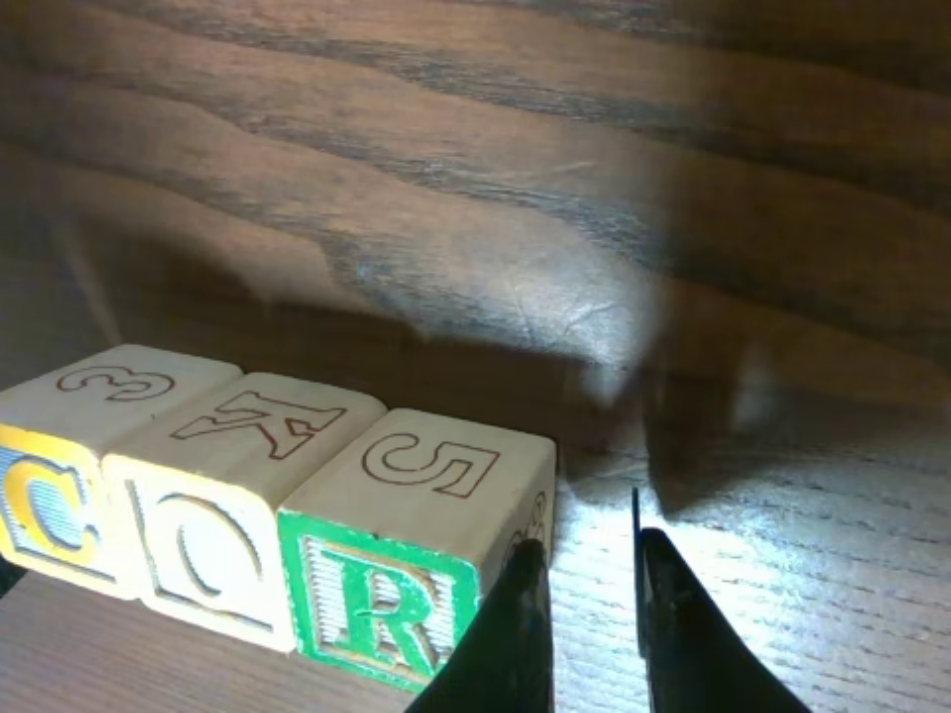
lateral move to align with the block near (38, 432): 0.08 meters left
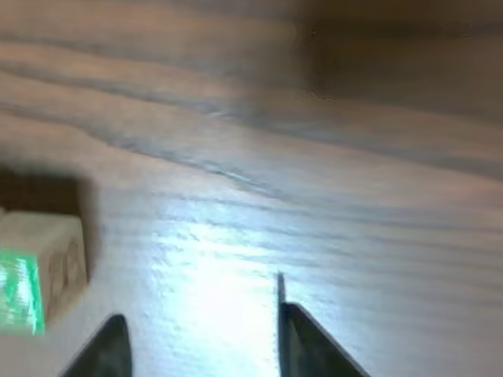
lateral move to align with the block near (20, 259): 0.05 meters left
